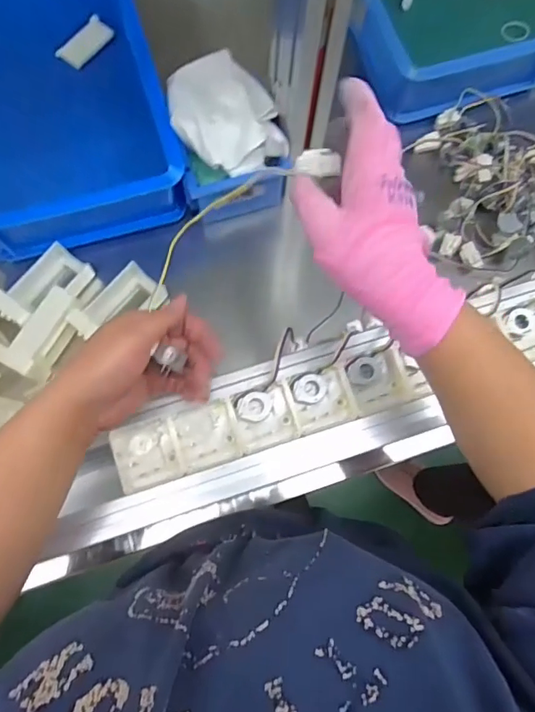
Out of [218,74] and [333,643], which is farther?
[218,74]

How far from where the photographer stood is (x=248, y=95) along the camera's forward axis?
0.546 meters

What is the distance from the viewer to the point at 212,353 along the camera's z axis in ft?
1.204

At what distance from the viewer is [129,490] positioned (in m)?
0.396

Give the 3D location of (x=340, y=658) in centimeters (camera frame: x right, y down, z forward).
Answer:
(3.3, 13.7, 22.3)

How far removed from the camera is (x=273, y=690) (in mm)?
219

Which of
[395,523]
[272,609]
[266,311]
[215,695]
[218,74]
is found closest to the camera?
[215,695]

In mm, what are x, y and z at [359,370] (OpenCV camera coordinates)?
(79, 13, 423)

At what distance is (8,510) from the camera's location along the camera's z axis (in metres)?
0.313

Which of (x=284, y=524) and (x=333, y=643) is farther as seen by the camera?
(x=284, y=524)

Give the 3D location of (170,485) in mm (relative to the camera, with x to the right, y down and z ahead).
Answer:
(-80, 107, 404)

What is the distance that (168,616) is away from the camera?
26.0 centimetres

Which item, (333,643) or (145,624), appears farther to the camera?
(145,624)

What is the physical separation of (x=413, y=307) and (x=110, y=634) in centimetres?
24.2

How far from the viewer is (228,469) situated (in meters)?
0.413

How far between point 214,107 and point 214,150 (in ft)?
0.177

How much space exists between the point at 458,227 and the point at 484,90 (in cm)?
20.1

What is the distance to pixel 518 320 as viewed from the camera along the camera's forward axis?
44.2 cm

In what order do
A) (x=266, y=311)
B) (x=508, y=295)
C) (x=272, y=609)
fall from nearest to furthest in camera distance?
1. (x=272, y=609)
2. (x=508, y=295)
3. (x=266, y=311)

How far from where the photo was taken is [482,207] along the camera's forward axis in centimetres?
63.0

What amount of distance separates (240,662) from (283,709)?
0.028 metres

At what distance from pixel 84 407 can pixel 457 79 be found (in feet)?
1.995

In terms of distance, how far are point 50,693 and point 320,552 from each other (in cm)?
14.8
